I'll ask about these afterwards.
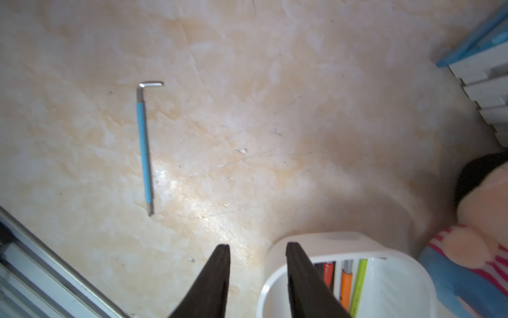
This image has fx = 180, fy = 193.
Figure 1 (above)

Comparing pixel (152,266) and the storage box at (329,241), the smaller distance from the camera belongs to the storage box at (329,241).
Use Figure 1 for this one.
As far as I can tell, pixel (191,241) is 223 millimeters from the camera.
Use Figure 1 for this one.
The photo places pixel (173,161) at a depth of 217 millimeters.
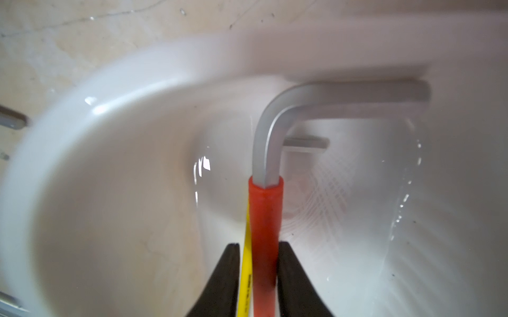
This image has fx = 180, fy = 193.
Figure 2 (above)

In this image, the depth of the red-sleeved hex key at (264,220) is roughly 74 millimeters.
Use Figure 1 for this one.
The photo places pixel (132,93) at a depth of 212 millimeters.
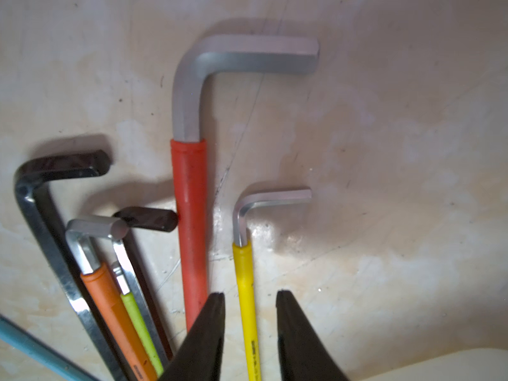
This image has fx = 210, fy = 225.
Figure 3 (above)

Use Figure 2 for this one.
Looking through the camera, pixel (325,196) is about 108 millimeters away.
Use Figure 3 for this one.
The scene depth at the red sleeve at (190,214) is 92 millimeters.
